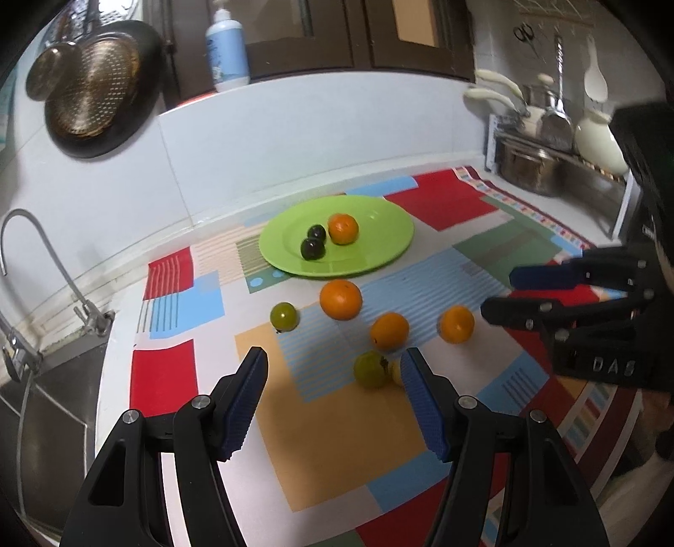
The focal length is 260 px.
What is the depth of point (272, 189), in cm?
41.0
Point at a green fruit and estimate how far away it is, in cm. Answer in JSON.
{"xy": [370, 365], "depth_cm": 18.5}
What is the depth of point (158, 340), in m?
0.249
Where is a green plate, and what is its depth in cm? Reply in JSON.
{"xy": [384, 224], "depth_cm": 36.3}
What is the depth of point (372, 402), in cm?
18.4
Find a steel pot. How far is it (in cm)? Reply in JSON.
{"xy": [527, 168], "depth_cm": 42.8}
